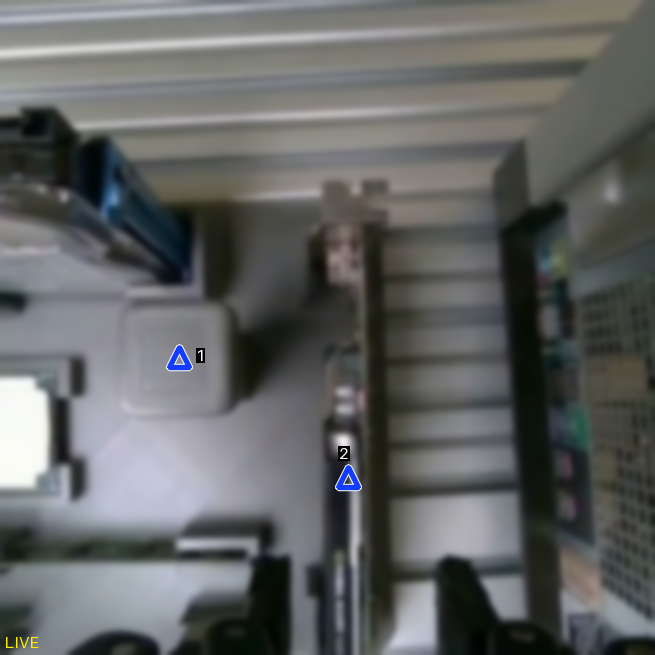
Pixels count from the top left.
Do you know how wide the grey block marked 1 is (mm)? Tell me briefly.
Something like 30 millimetres.

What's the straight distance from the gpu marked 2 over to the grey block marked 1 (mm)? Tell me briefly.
Approximately 87 millimetres.

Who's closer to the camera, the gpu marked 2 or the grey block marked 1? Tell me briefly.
The grey block, by the look of it.

